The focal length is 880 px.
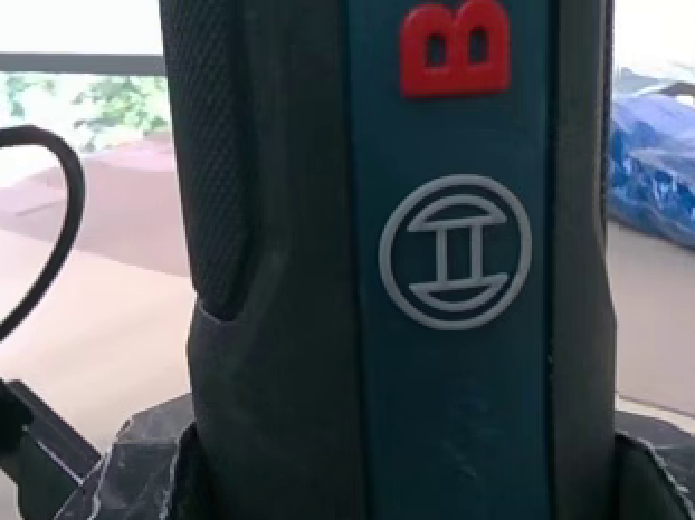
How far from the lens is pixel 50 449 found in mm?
211

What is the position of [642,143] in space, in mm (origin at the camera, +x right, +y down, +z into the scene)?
(179, -70, 541)

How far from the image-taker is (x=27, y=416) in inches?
8.64

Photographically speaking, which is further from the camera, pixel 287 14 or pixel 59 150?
pixel 59 150

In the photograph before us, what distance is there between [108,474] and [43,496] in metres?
0.158

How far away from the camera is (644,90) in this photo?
675 mm

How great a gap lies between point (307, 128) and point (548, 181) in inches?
0.73

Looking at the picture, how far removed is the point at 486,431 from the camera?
0.068 meters

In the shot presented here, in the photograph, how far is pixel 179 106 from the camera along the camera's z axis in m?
0.070

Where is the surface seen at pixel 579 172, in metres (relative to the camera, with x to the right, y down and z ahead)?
(0.018, -0.007, 0.068)

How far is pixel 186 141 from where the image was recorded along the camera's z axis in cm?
7.0

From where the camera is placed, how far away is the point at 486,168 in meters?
0.065

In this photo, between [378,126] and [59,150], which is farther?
[59,150]

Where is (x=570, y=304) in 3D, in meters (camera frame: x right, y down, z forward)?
(0.018, 0.004, 0.069)

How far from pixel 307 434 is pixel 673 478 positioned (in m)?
0.031

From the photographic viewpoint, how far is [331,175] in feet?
0.211

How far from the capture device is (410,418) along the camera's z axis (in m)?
0.067

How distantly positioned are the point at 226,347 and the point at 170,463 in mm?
12

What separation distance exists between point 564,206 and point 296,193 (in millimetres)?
21
